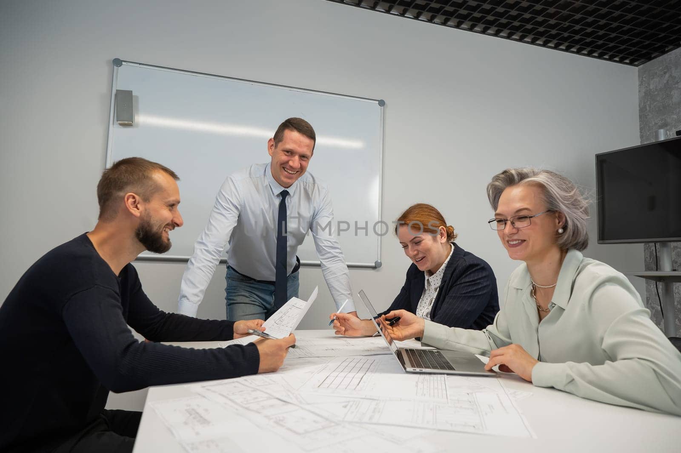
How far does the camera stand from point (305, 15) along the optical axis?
3.17m

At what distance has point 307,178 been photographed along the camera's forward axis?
2.68 metres

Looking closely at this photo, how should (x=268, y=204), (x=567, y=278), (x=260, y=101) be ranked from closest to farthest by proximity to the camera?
(x=567, y=278)
(x=268, y=204)
(x=260, y=101)

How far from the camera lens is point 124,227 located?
115cm

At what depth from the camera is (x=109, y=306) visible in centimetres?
95

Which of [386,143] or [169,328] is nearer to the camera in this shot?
[169,328]

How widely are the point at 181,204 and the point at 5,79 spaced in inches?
47.4

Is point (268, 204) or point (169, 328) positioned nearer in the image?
point (169, 328)

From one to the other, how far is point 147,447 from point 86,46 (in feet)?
9.22

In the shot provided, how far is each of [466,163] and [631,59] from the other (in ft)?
6.59

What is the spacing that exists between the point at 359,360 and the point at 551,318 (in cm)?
56

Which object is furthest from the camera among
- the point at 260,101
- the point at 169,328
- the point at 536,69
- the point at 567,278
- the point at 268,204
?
the point at 536,69

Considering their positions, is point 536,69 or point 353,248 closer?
point 353,248

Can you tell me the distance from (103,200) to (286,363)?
0.67m

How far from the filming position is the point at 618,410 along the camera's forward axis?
890 mm

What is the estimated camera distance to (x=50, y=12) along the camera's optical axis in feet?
8.73

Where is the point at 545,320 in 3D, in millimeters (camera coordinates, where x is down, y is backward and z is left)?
(257, -1204, -563)

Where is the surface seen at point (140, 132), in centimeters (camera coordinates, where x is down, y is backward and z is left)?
(-59, -277, 126)

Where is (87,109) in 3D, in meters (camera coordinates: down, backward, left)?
(-0.71, -2.69, 1.55)

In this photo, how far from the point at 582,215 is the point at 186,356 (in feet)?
3.77

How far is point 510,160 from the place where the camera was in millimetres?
3713

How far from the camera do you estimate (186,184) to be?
2.86 metres

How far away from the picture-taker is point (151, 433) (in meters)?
0.71
